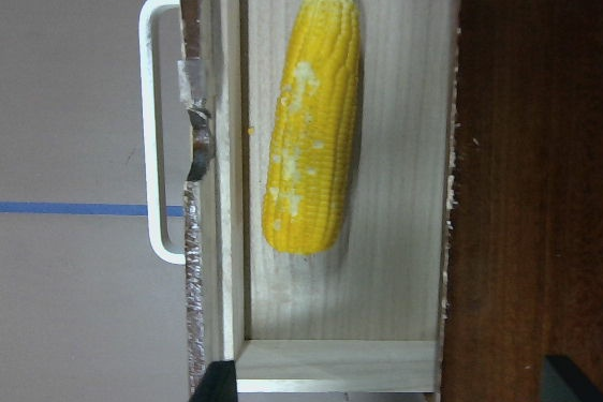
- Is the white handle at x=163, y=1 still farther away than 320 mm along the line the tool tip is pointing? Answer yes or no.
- No.
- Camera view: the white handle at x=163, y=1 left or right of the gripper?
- Left.
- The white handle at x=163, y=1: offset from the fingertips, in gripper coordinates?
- 119 mm to the left, 152 mm up and 144 mm forward.
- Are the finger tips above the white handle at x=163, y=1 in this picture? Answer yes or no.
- No.
